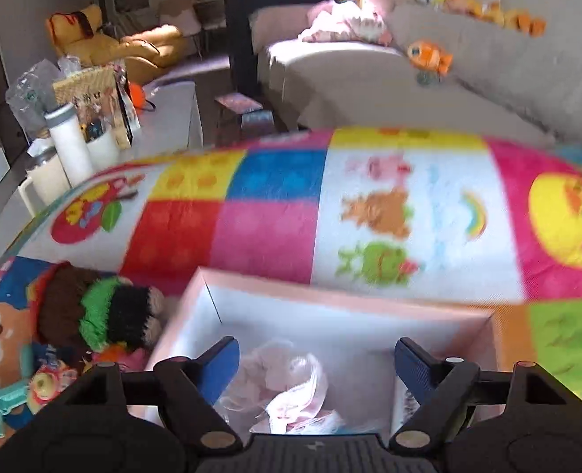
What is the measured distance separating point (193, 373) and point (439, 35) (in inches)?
59.30

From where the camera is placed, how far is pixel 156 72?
166.8cm

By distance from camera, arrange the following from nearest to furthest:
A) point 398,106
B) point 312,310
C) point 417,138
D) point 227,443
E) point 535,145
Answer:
1. point 227,443
2. point 312,310
3. point 417,138
4. point 535,145
5. point 398,106

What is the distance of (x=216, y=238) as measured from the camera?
31.5cm

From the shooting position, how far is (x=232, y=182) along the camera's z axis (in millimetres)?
353

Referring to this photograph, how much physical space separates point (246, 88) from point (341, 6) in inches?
31.62

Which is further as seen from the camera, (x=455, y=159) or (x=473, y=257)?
(x=455, y=159)

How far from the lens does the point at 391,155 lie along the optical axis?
0.35m

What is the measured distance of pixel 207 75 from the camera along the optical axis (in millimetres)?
2690

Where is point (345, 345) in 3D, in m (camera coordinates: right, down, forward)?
(0.037, 0.075, 0.215)

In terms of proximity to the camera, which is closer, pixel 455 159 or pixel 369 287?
pixel 369 287

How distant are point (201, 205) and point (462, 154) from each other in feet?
0.98

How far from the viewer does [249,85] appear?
196.8cm

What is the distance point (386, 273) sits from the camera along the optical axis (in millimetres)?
277

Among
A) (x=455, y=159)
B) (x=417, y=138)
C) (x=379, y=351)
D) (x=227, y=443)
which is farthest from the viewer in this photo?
(x=417, y=138)

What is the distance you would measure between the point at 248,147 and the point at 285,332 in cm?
27.0

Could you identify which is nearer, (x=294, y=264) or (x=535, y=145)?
(x=294, y=264)

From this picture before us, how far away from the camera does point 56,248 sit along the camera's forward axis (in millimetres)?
333

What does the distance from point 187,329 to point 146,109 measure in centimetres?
104.6

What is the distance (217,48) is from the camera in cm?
333.9

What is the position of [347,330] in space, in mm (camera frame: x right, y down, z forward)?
(36, 59, 202)

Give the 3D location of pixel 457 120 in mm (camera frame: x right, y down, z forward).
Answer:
(442, -324, 776)

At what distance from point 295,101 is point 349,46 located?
1.490 feet
